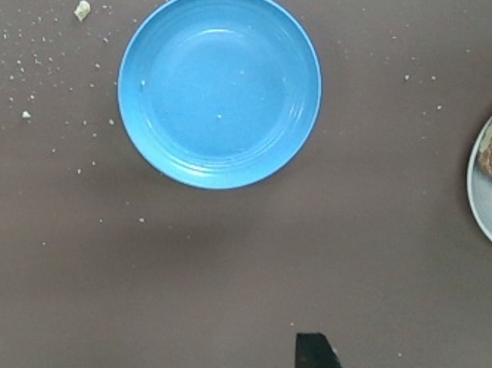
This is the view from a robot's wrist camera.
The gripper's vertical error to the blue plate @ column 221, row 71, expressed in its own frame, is 3.3 in up.
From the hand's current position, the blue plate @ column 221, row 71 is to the right.
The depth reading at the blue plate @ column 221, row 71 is 22.5 in.
